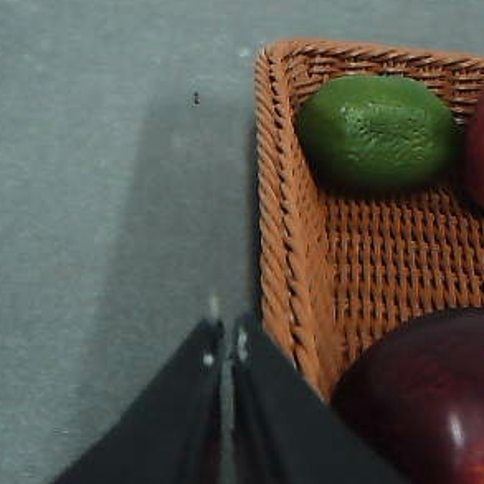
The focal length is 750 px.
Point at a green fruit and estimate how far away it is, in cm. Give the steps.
Pixel: (375, 134)
Endpoints: (376, 76), (376, 194)
Size in the image = 194 - 76 = 118 px
Real size ~ 5.7 cm
Depth = focal length * real size / size in the image = 750 * 5.7 / 118 = 36.2 cm
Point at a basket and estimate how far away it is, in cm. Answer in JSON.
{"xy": [351, 266], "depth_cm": 32.6}
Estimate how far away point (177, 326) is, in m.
0.299
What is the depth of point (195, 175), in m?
0.396
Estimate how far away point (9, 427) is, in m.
0.250
